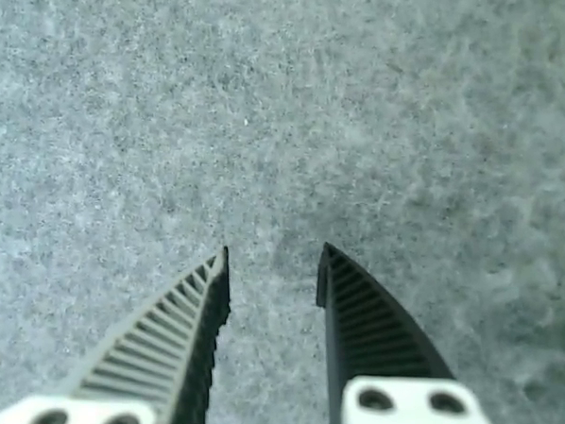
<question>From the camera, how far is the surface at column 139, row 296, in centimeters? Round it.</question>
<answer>17 cm</answer>
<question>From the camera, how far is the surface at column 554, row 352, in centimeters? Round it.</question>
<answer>15 cm</answer>
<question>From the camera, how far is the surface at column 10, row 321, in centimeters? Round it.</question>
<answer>18 cm</answer>
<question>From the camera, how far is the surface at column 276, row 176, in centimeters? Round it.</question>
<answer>16 cm</answer>
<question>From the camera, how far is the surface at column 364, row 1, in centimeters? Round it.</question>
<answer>15 cm</answer>
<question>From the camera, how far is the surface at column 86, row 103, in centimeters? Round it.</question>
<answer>17 cm</answer>
